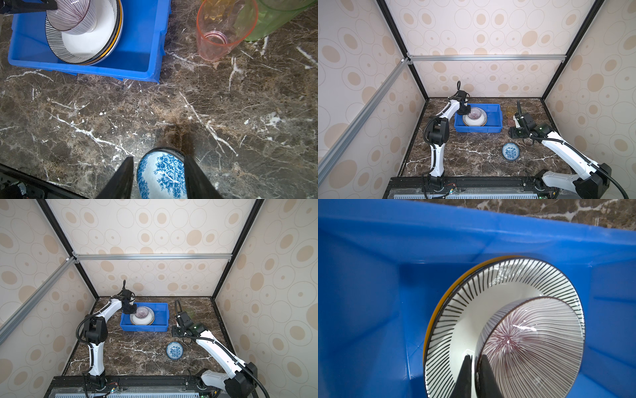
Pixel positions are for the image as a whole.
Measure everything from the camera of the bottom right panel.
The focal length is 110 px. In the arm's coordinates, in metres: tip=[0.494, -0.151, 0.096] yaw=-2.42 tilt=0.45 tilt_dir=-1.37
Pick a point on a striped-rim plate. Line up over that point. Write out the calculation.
Striped-rim plate: at (473, 305)
Going straight down, the gripper lands at: (466, 341)
Error right in the picture ≈ 0.007 m
Error up in the picture ≈ 0.041 m
Picture right, in the arm's axes = (cos(yaw), sin(yaw)) = (cos(-2.42), sin(-2.42)) = (-0.751, -0.661)
Picture up, in the arm's axes = (-sin(yaw), cos(yaw)) = (0.661, -0.751)
Move = error right × picture right + error up × picture up = 0.007 × (-0.751, -0.661) + 0.041 × (0.661, -0.751) = (0.022, -0.035) m
New position = tip + move = (0.494, -0.151) + (0.022, -0.035) = (0.516, -0.186) m
Distance to move = √(0.022² + (-0.035)²) = 0.041 m
Lined up before moving (within 0.02 m)? 0.041 ≥ 0.02, so no
